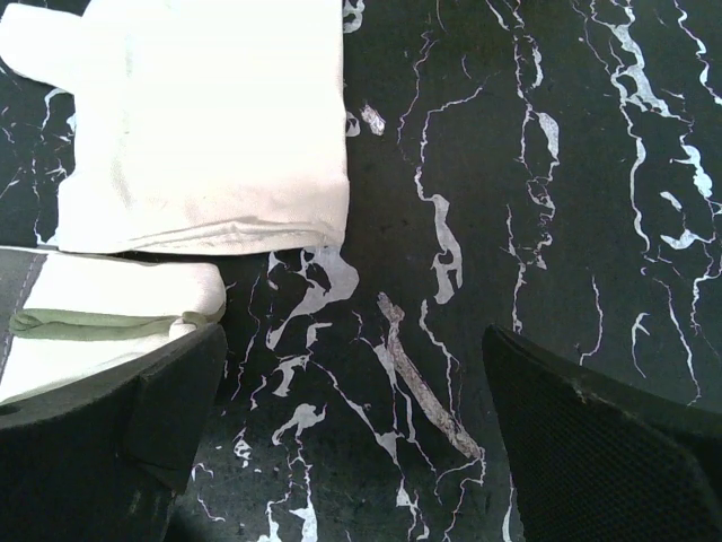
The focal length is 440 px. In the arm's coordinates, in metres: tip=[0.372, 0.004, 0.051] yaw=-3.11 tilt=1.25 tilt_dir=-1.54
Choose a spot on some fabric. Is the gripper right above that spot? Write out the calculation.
Fabric: pixel (211, 112)
Spot straight below the gripper: (355, 355)
Gap right in the picture ≈ -0.070 m
Gap up in the picture ≈ 0.113 m
Picture right, in the arm's axes = (cos(yaw), sin(yaw)) = (cos(-3.11), sin(-3.11)) = (-1.000, -0.032)
Picture up, in the arm's axes = (-sin(yaw), cos(yaw)) = (0.032, -1.000)
Move = gap right × picture right + gap up × picture up = -0.070 × (-1.000, -0.032) + 0.113 × (0.032, -1.000) = (0.074, -0.111) m
Goal = tip + move = (0.372, 0.004) + (0.074, -0.111) = (0.446, -0.107) m
Length of the move = √(0.074² + (-0.111)²) = 0.133 m
Lined up (within 0.02 m)? 0.133 ≥ 0.02, so no
